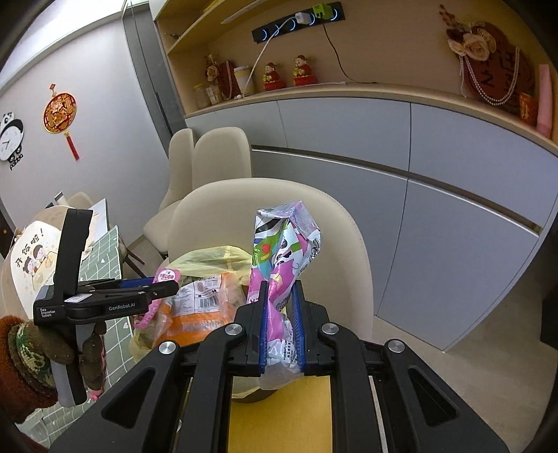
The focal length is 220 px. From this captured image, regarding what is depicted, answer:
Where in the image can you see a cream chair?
(352,244)

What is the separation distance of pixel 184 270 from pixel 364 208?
53.7cm

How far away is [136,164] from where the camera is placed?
1.68m

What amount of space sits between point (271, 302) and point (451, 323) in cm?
88.4

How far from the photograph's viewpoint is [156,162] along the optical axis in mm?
1817

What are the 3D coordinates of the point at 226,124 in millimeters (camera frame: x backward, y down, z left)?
(-869, -500, 240)

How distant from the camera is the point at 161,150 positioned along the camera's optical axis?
5.941ft

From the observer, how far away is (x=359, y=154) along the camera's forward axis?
0.53 m

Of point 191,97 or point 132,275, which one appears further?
point 132,275

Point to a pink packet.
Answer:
(167, 276)

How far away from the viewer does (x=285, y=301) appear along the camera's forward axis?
115 mm

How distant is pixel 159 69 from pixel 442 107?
5.153 ft

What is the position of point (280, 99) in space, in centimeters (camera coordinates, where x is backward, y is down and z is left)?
(-59.0, -42.9, -0.4)

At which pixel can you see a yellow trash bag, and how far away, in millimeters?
(212, 256), 345 millimeters

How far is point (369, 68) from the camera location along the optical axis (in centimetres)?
54.3

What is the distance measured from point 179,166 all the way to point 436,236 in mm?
1354

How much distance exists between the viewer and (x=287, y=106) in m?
0.59

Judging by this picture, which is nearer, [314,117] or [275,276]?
[275,276]

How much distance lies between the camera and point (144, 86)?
1257mm

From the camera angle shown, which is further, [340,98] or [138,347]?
[340,98]
